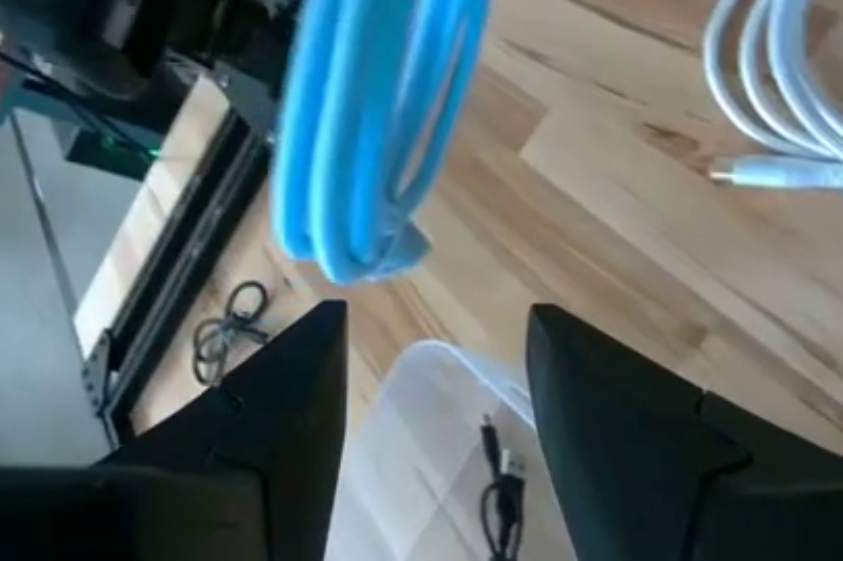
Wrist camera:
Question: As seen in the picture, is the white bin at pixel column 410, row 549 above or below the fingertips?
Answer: below

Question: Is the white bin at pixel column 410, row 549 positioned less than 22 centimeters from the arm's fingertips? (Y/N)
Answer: N

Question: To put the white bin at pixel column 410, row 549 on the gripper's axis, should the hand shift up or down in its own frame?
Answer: down

